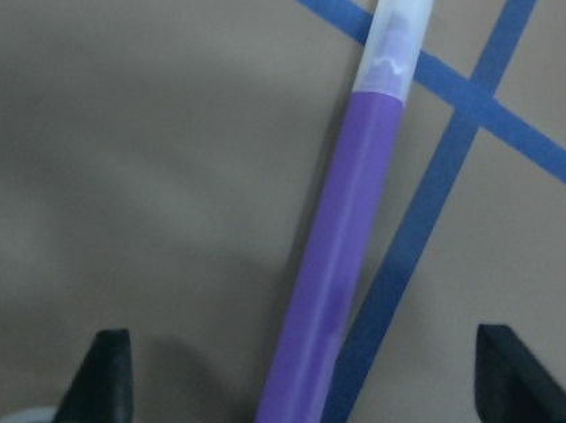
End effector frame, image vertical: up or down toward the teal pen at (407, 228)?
No teal pen in view, so I can't say.
